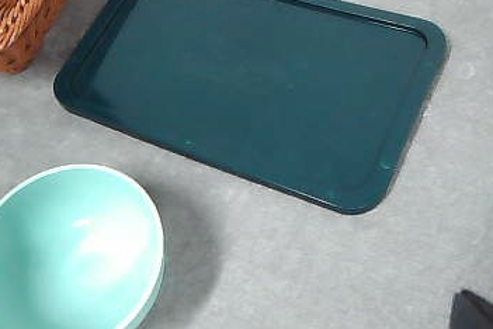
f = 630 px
Find: distance between gripper tips and the dark green tray at <292, 90>.
Options: 352 millimeters | 184 millimeters
=> 352 millimeters
Along the line the hand is pointing, how far ahead of the fingertips does the teal bowl at <63, 263> lie?
Options: 266 millimeters | 398 millimeters
=> 266 millimeters
From the wrist camera view, is the teal bowl at <63, 263> on the gripper's left side?
Options: Yes | No
=> Yes
